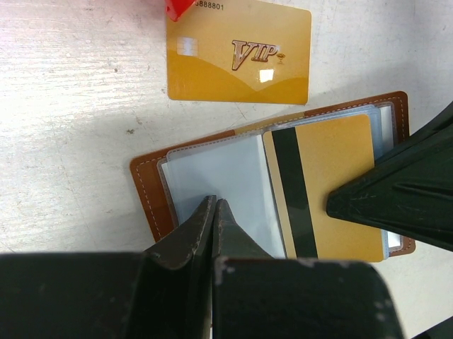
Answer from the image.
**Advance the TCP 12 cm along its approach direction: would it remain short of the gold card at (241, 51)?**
no

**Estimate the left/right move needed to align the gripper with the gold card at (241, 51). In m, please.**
0.013 to the right

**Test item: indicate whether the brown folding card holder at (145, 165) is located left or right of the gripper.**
left

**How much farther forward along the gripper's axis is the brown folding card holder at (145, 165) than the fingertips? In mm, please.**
9

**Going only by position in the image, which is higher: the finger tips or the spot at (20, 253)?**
the finger tips

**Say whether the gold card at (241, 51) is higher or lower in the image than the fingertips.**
higher

